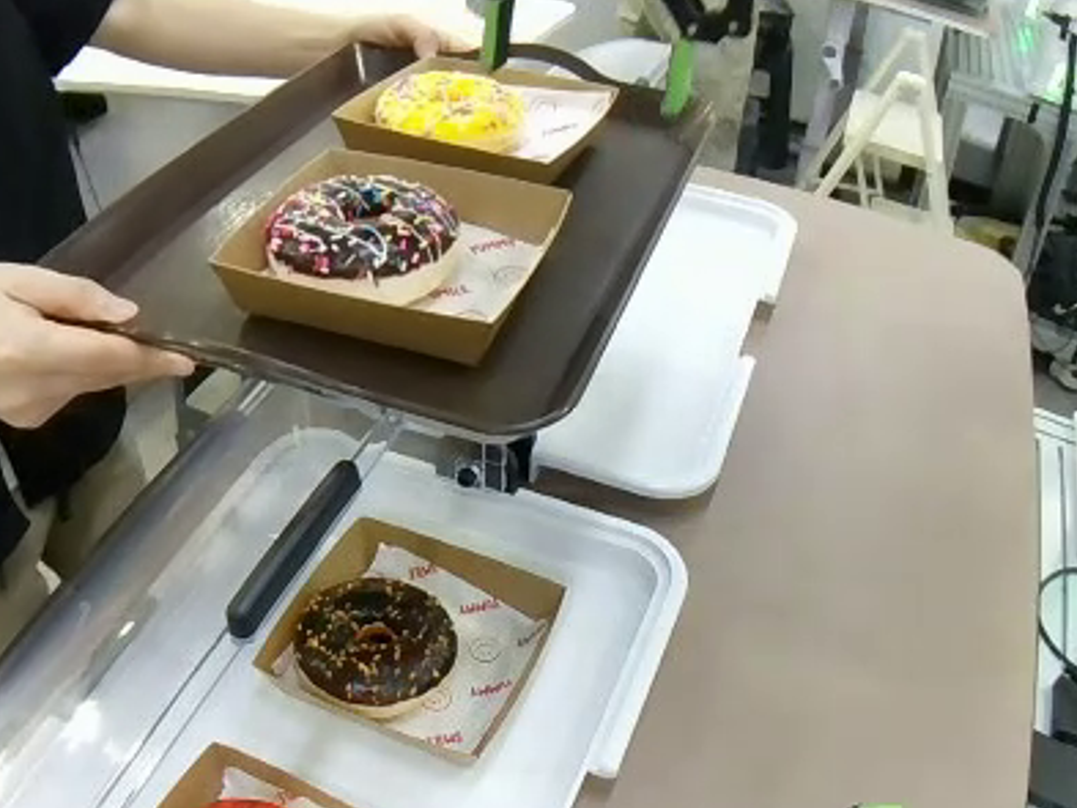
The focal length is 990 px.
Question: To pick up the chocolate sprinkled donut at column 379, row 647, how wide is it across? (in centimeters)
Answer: In reality, the chocolate sprinkled donut at column 379, row 647 is 9 cm wide.

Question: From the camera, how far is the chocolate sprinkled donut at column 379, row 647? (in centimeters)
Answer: In this image, the depth of the chocolate sprinkled donut at column 379, row 647 is roughly 56 cm.

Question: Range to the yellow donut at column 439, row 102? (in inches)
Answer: Seen from the camera, the yellow donut at column 439, row 102 lies at a depth of 22 in.

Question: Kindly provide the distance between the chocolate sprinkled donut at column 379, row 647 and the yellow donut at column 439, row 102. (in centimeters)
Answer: The vector from the chocolate sprinkled donut at column 379, row 647 to the yellow donut at column 439, row 102 has a length of 33 cm.

